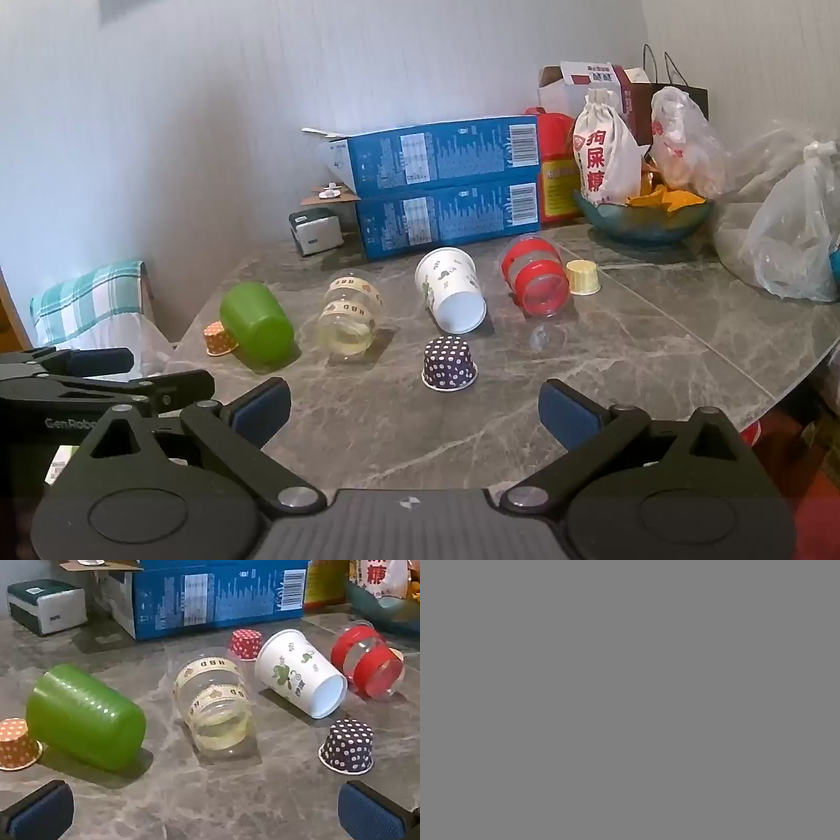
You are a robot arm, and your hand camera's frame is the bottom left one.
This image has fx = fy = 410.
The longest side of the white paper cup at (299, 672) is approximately 98mm.
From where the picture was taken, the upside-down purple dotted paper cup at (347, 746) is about 318mm away.
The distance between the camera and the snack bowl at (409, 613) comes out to 573mm.
